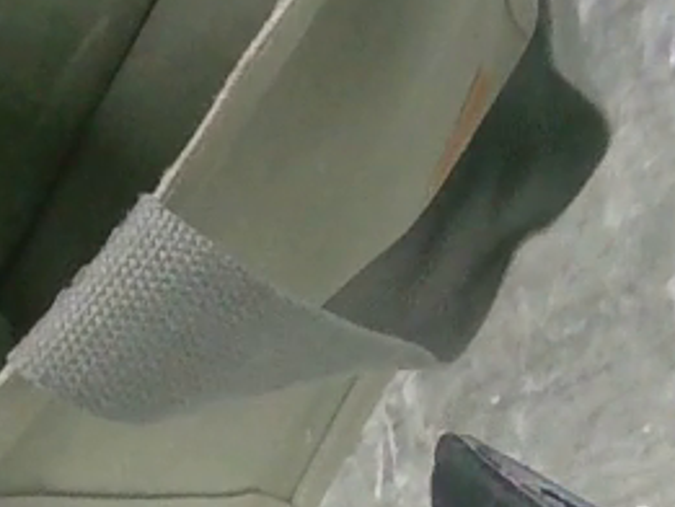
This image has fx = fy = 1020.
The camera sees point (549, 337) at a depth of 445mm.
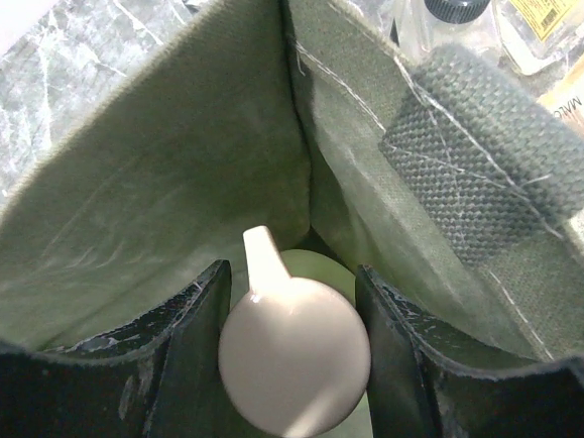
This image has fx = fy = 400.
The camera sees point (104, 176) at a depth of 102mm.
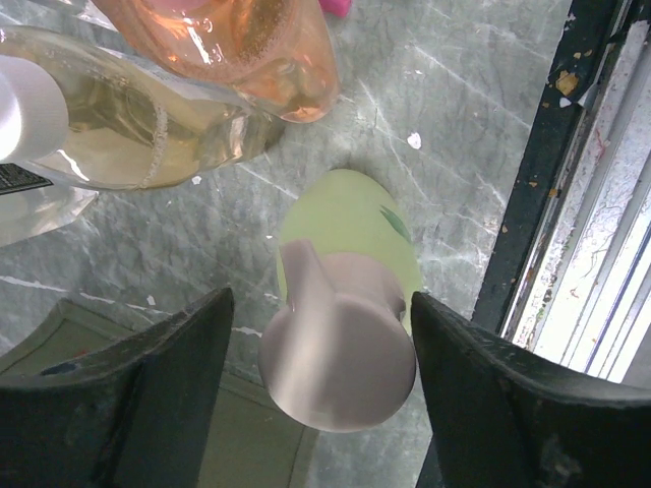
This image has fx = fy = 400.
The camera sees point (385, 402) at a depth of 120mm.
